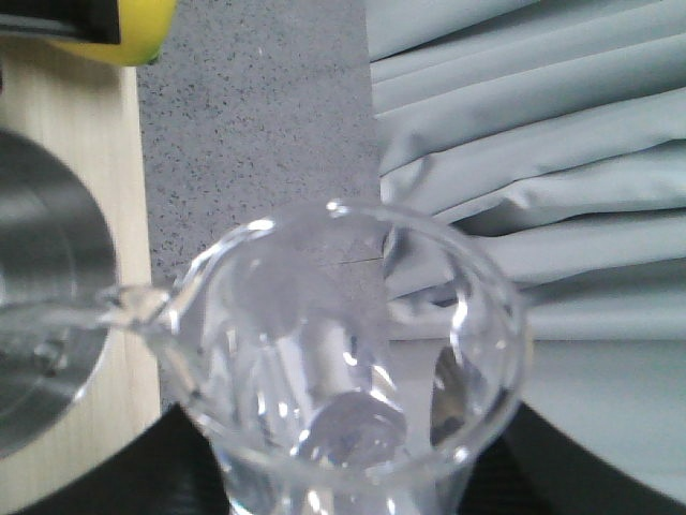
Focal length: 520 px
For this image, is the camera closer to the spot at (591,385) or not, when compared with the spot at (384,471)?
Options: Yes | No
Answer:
No
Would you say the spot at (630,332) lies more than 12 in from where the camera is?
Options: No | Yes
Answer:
Yes
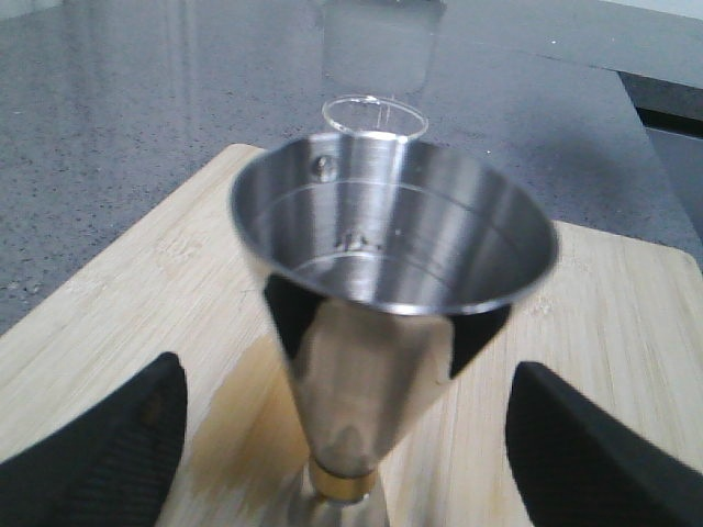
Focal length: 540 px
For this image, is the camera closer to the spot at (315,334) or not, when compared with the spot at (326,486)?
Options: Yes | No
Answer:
Yes
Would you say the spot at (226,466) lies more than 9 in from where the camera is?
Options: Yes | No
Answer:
No
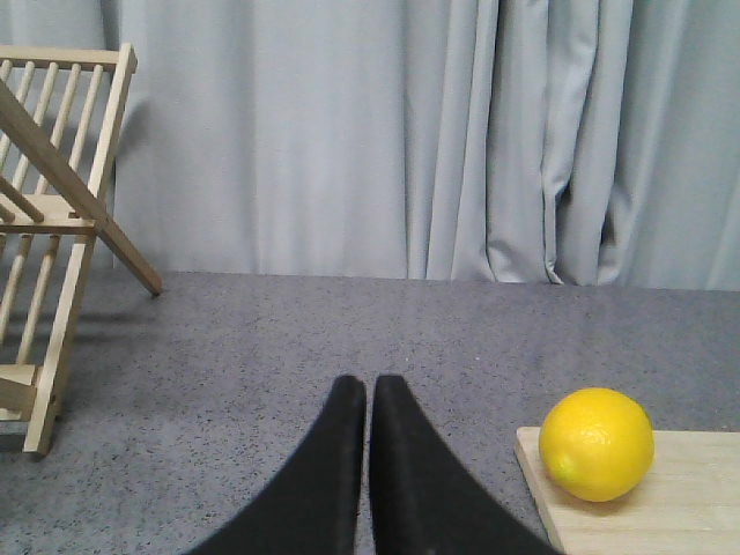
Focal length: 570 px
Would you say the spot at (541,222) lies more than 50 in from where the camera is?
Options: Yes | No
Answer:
No
